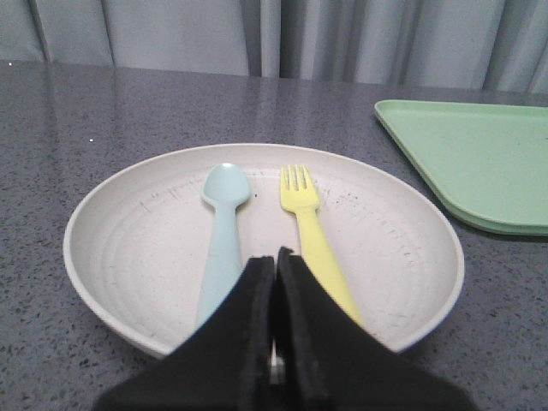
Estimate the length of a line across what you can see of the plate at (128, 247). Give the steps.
True span ≈ 18.9 cm
Edge pixels: (63, 251), (460, 244)
Span in the image = √((460 - 63)² + (251 - 244)²) = 397 px
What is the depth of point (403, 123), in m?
0.462
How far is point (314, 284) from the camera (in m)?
0.101
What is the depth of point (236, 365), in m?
0.066
